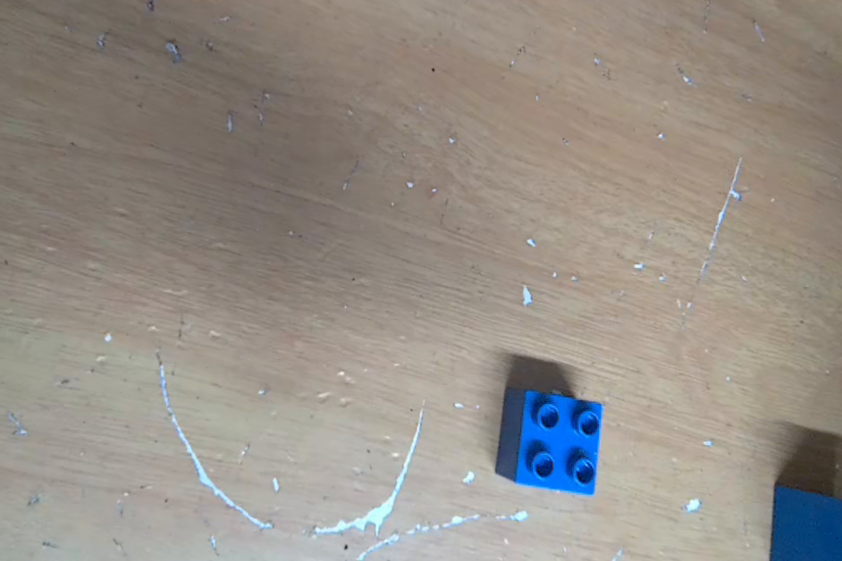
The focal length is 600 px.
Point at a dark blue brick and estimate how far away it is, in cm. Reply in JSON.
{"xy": [553, 426], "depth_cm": 22.3}
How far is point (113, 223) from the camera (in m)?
0.219
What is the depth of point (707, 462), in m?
0.260
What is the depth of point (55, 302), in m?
0.211
